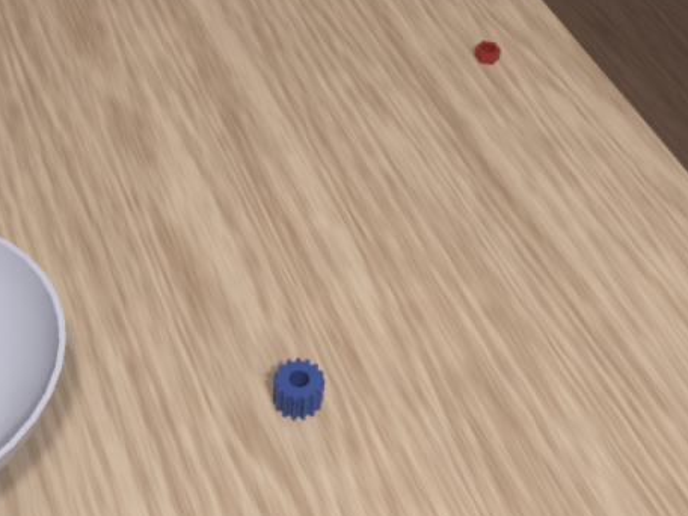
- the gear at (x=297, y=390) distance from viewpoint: 0.578 m
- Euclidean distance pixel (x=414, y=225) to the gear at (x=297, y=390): 0.155 m
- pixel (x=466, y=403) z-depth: 0.603 m
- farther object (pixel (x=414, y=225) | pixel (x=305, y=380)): pixel (x=414, y=225)
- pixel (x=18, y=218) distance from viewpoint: 0.667 m
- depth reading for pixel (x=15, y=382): 0.574 m
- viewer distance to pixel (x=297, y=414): 0.588 m
